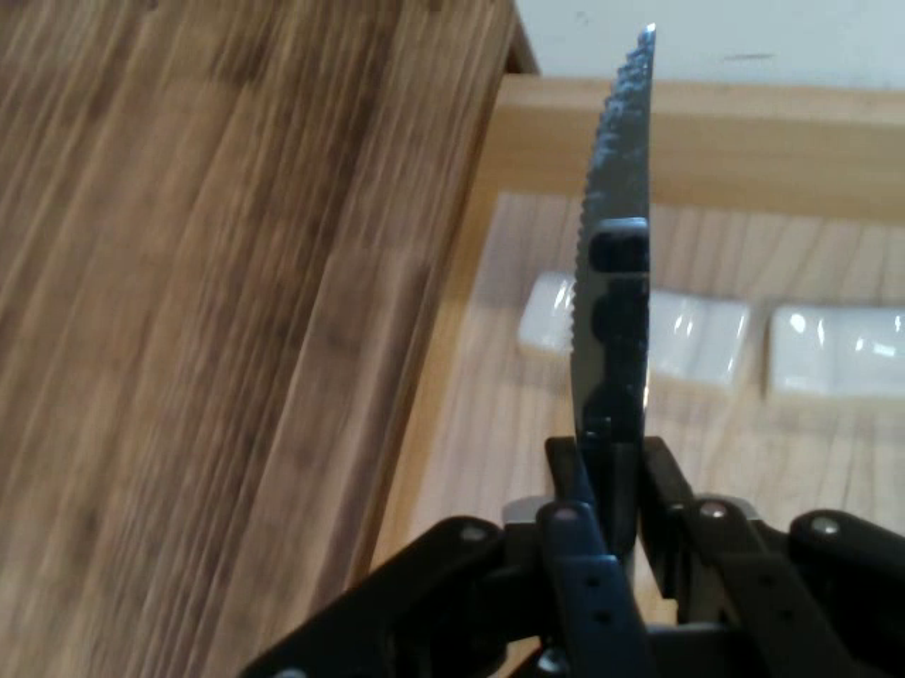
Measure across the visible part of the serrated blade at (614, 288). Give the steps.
Real span ≈ 1.3 cm
Opposite edges: (576, 287), (648, 289)
Span in pixels = √((648 − 576)² + (289 − 287)²) = 72 px
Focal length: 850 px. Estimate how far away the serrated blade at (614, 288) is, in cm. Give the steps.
Depth = focal length × real span / span in pixels = 850 × 1.3 / 72 = 15.3 cm
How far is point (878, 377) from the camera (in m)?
0.375
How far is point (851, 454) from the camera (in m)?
0.386
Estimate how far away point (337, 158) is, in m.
0.382
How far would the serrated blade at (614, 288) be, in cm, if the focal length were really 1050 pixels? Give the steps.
Depth = focal length × real span / span in pixels = 1050 × 1.3 / 72 = 19.0 cm
